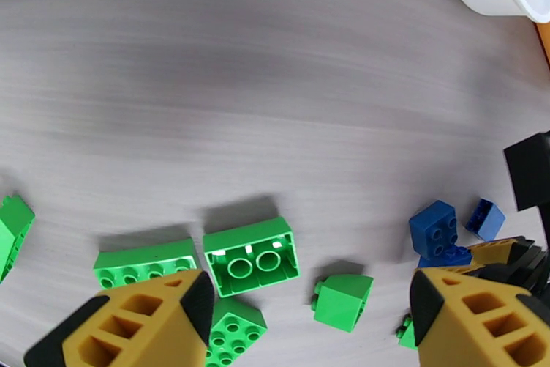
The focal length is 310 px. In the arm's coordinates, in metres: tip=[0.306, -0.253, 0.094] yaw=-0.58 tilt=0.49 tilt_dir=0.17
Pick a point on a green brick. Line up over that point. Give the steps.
Green brick: pixel (252, 256)
Spot straight below the gripper: (251, 207)
Error right in the image: about -0.004 m
Error up in the image: about -0.025 m
Image right, in the arm's axes = (cos(yaw), sin(yaw)) = (cos(-0.58), sin(-0.58)) = (0.836, -0.548)
Image up, in the arm's axes = (-sin(yaw), cos(yaw)) = (0.548, 0.836)
Move = error right * image right + error up * image up = -0.004 * (0.836, -0.548) + (-0.025) * (0.548, 0.836) = (-0.017, -0.019) m
New position = tip + move = (0.306, -0.253) + (-0.017, -0.019) = (0.289, -0.272) m
Length of the move = sqrt((-0.017)^2 + (-0.019)^2) = 0.025 m
Lined up already (within 0.02 m)? 0.025 >= 0.02, so no
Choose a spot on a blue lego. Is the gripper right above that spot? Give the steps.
Blue lego: pixel (486, 221)
Spot straight below the gripper: (251, 207)
Error right in the image: about 0.199 m
Error up in the image: about -0.042 m
Image right, in the arm's axes = (cos(yaw), sin(yaw)) = (cos(-0.58), sin(-0.58)) = (0.836, -0.548)
Image up, in the arm's axes = (-sin(yaw), cos(yaw)) = (0.548, 0.836)
Move = error right * image right + error up * image up = 0.199 * (0.836, -0.548) + (-0.042) * (0.548, 0.836) = (0.143, -0.144) m
New position = tip + move = (0.306, -0.253) + (0.143, -0.144) = (0.449, -0.397) m
Length of the move = sqrt(0.143^2 + (-0.144)^2) = 0.203 m
Lined up (within 0.02 m)? 0.203 >= 0.02, so no
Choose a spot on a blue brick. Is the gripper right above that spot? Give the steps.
Blue brick: pixel (434, 227)
Spot straight below the gripper: (251, 207)
Error right in the image: about 0.123 m
Error up in the image: about -0.028 m
Image right, in the arm's axes = (cos(yaw), sin(yaw)) = (cos(-0.58), sin(-0.58)) = (0.836, -0.548)
Image up, in the arm's axes = (-sin(yaw), cos(yaw)) = (0.548, 0.836)
Move = error right * image right + error up * image up = 0.123 * (0.836, -0.548) + (-0.028) * (0.548, 0.836) = (0.087, -0.091) m
New position = tip + move = (0.306, -0.253) + (0.087, -0.091) = (0.393, -0.344) m
Length of the move = sqrt(0.087^2 + (-0.091)^2) = 0.126 m
Lined up (within 0.02 m)? 0.126 >= 0.02, so no
